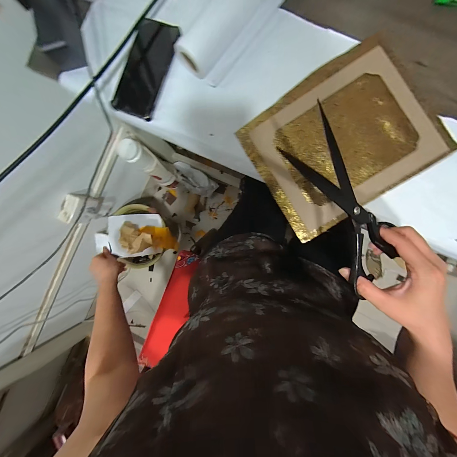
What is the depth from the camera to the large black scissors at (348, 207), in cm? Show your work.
Opposite edges: (317, 100), (398, 257)
Physical span across the line of sight ≈ 19.9 cm
Apparent span = √((398 - 317)² + (257 - 100)²) = 177 px
Focal length ≈ 210 px
Distance = focal length · physical span / apparent span = 210 · 19.9 / 177 = 23.6 cm
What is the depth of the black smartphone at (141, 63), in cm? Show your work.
Opposite edges: (163, 22), (129, 114)
Physical span across the line of sight ≈ 17.5 cm
Apparent span = √((163 - 129)² + (114 - 22)²) = 98 px
Distance = focal length · physical span / apparent span = 210 · 17.5 / 98 = 37.5 cm
